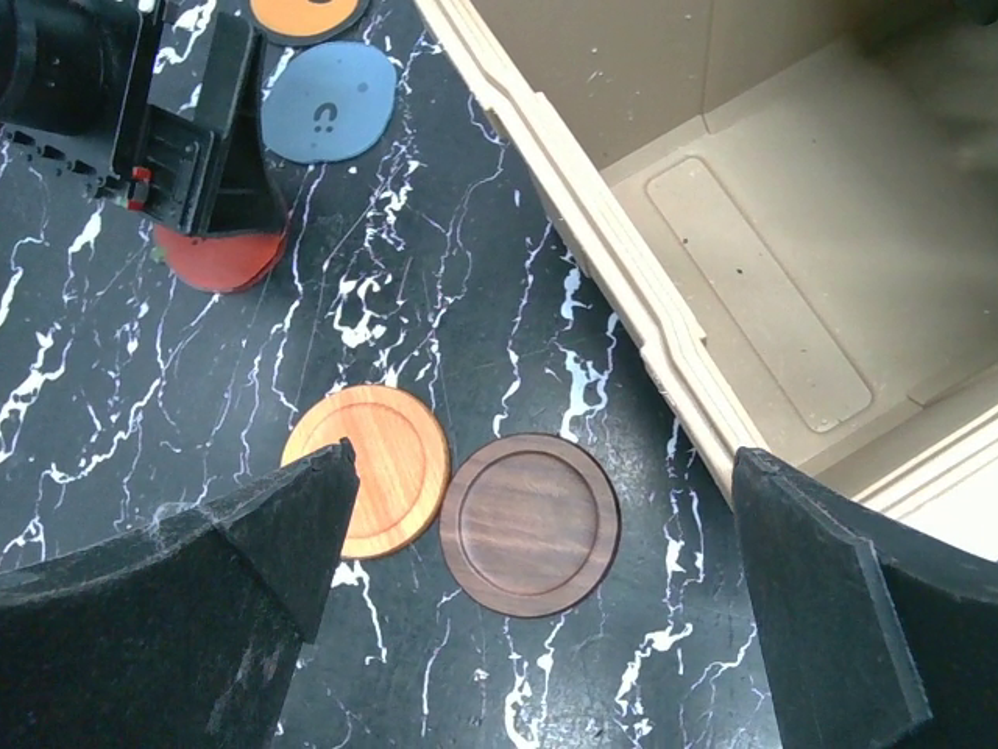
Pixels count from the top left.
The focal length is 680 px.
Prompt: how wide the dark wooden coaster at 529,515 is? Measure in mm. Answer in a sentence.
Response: The physical width of the dark wooden coaster at 529,515 comes out to 89 mm.

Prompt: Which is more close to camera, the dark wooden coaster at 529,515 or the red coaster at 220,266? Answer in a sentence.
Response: Looking at the dark wooden coaster at 529,515 and the red coaster at 220,266, the camera sits closer to the dark wooden coaster.

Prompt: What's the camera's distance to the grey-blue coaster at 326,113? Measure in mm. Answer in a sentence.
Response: Along the camera's viewing axis, the grey-blue coaster at 326,113 is 410 mm out.

